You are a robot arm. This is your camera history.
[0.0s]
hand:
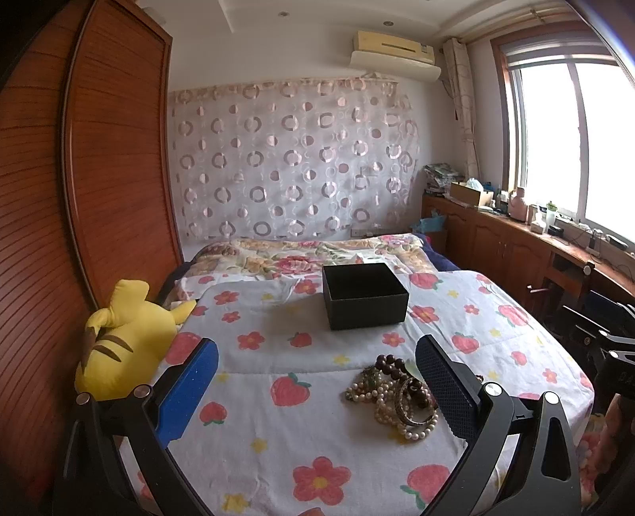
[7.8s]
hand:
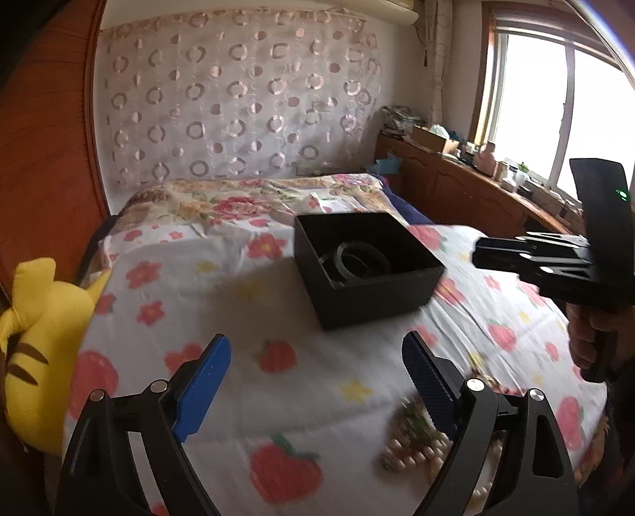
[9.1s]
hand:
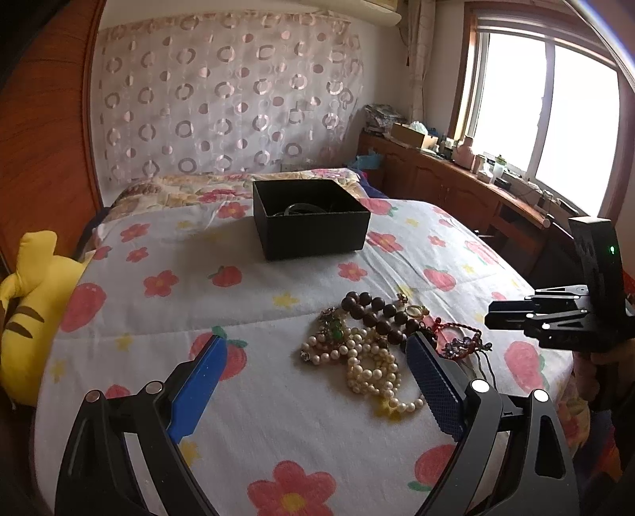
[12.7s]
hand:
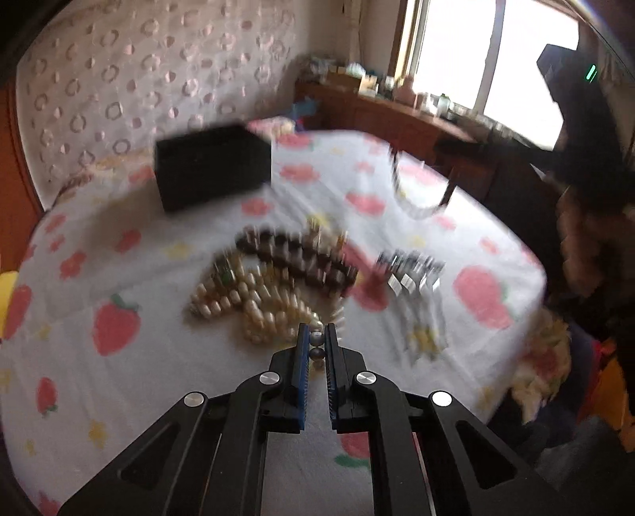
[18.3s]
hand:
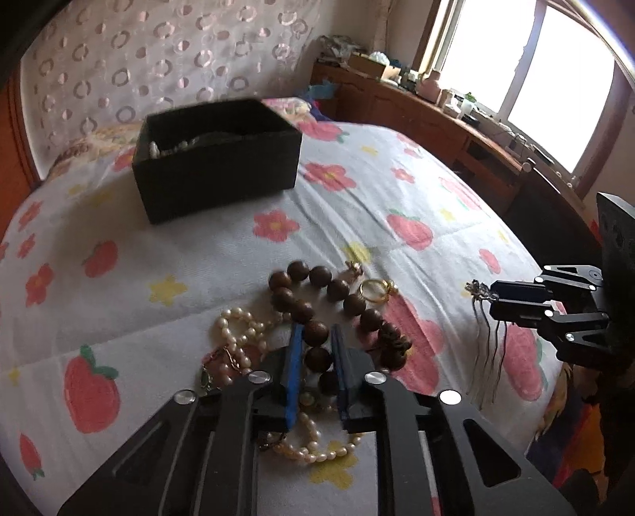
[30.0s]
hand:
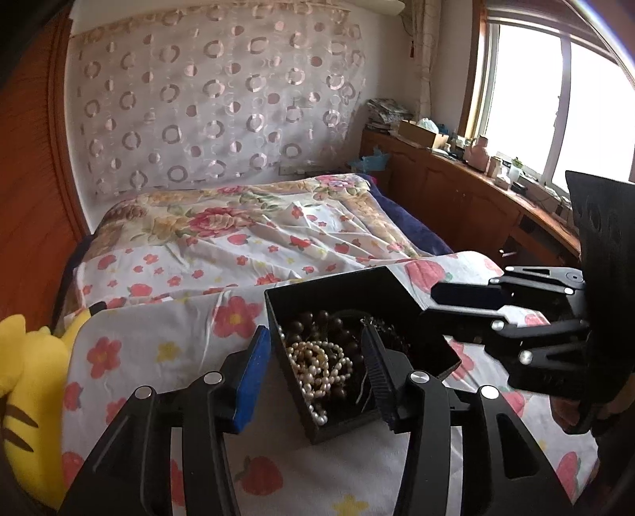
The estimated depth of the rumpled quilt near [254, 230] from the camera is 0.86 metres.
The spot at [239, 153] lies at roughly 1.67 metres from the camera.
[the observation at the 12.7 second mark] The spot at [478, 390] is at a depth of 0.13 metres.
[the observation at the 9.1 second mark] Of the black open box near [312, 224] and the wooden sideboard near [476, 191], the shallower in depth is the black open box.
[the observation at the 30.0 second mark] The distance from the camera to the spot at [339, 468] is 0.14 metres.
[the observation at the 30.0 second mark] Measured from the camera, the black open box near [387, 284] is 0.24 metres away.
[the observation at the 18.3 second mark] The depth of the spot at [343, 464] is 0.09 metres.
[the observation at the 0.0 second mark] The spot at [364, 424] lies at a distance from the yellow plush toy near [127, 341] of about 0.58 metres.
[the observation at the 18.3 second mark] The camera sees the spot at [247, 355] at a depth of 0.12 metres.
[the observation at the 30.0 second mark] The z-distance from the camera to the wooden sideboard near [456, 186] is 1.27 metres.
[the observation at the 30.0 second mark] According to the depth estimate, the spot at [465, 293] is 0.15 metres from the camera.
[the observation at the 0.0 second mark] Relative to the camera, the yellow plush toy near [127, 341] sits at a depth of 0.46 metres.
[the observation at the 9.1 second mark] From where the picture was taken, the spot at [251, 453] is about 0.12 metres away.
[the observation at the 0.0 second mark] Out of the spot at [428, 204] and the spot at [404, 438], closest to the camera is the spot at [404, 438].
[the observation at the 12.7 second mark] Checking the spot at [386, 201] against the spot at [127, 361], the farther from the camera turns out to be the spot at [386, 201].
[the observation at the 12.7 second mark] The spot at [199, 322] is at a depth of 0.15 metres.
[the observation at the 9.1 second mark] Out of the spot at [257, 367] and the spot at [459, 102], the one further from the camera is the spot at [459, 102].
